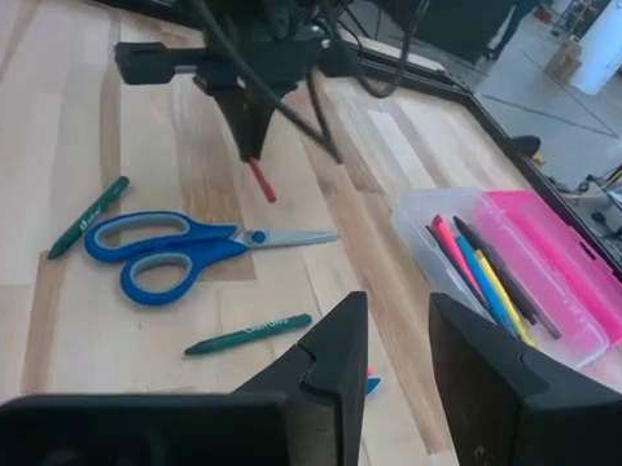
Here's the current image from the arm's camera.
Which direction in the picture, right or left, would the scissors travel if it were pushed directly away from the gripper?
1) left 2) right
1

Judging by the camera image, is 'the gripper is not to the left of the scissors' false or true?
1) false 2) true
2

